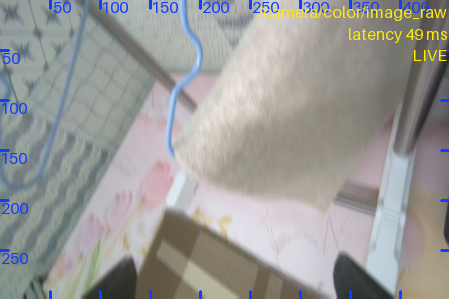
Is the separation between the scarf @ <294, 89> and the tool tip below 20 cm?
Yep.
